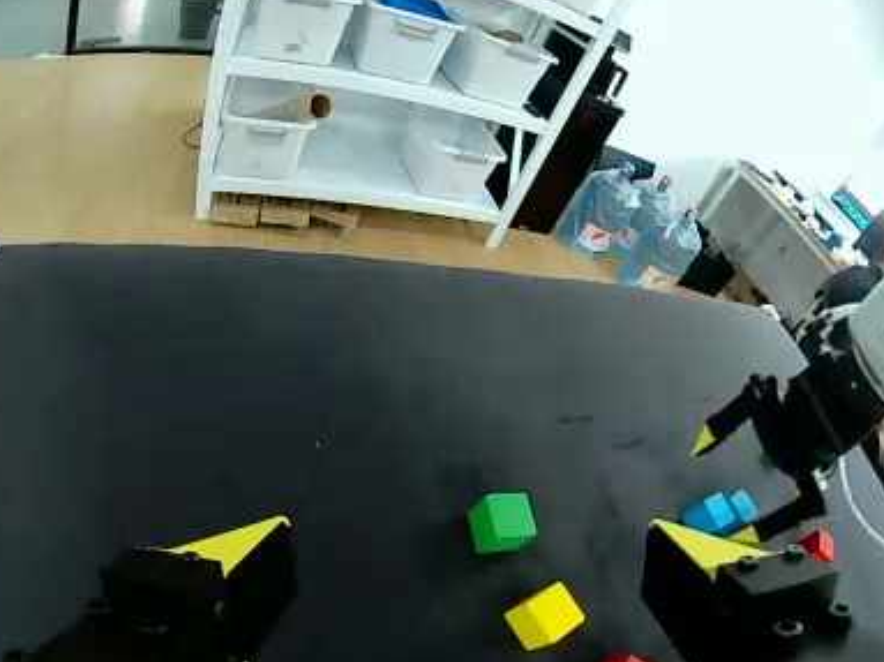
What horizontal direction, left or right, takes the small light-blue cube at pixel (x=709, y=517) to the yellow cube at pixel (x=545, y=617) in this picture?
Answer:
left
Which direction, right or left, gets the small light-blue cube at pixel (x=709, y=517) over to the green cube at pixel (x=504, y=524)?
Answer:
left
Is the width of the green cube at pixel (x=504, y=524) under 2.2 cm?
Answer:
no
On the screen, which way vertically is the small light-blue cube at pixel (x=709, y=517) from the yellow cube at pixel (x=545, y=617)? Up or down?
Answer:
up
